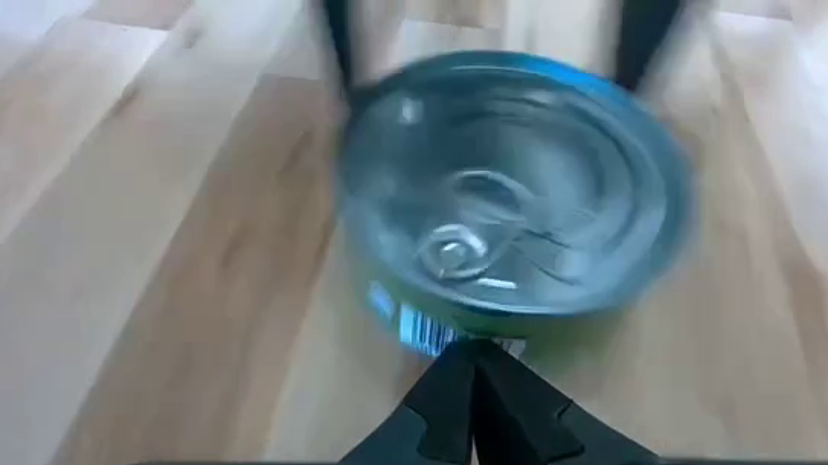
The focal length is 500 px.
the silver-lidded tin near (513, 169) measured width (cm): 8.2
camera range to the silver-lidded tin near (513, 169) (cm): 12.3
